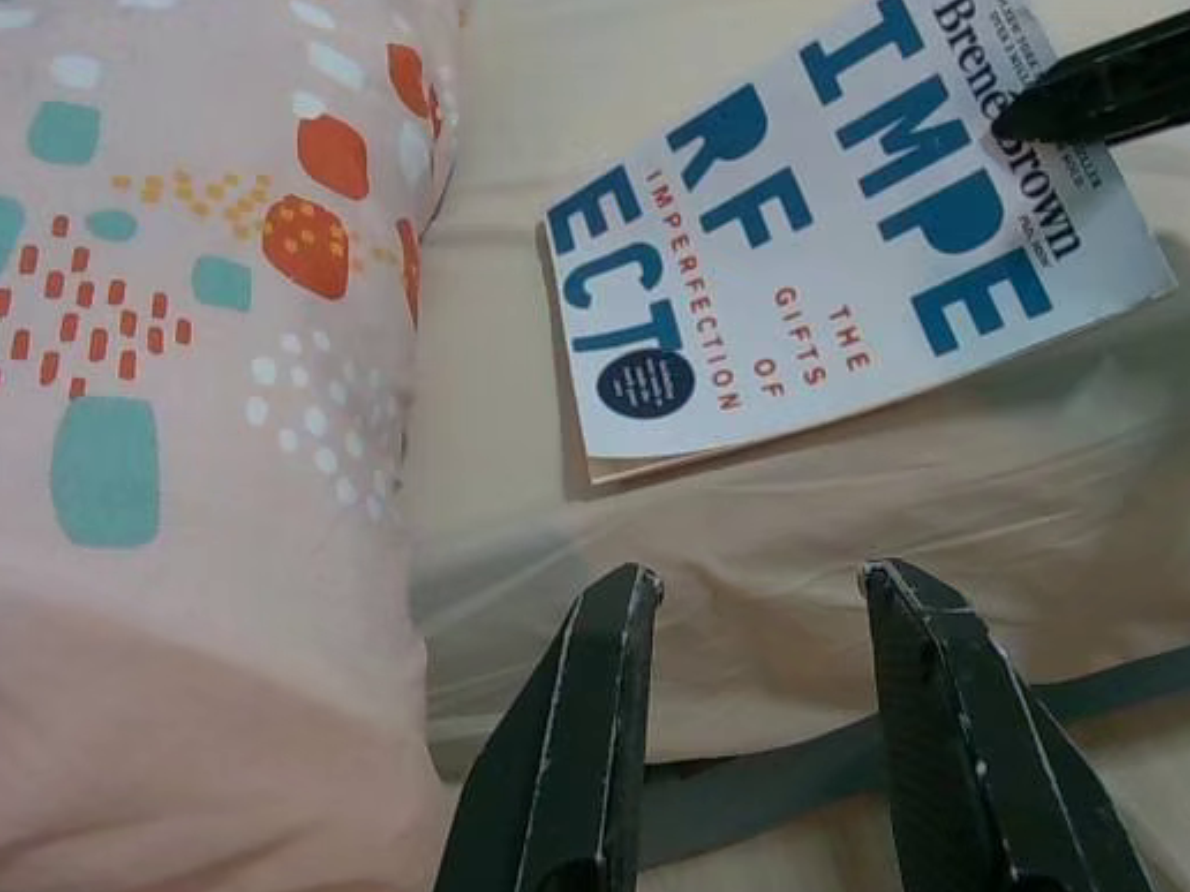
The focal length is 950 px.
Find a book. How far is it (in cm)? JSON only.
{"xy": [842, 261], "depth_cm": 34.1}
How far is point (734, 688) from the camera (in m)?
0.408
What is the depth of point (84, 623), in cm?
21.4
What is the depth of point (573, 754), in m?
0.077
